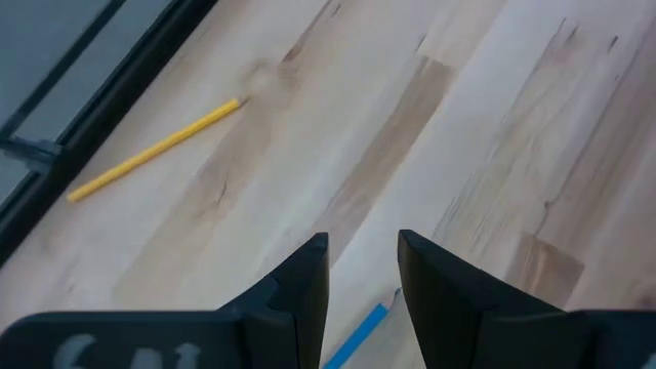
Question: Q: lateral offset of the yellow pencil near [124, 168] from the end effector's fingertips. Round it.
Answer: left: 18 cm

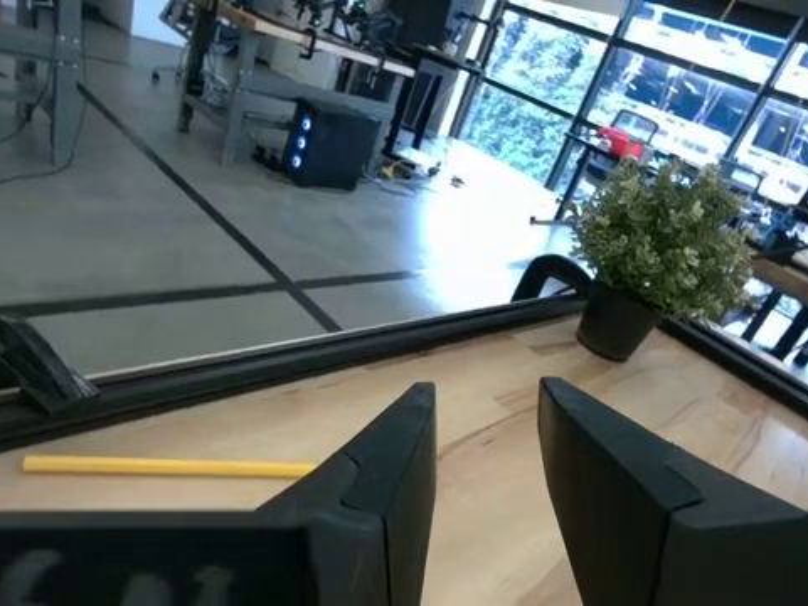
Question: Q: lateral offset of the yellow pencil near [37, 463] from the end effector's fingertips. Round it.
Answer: left: 19 cm

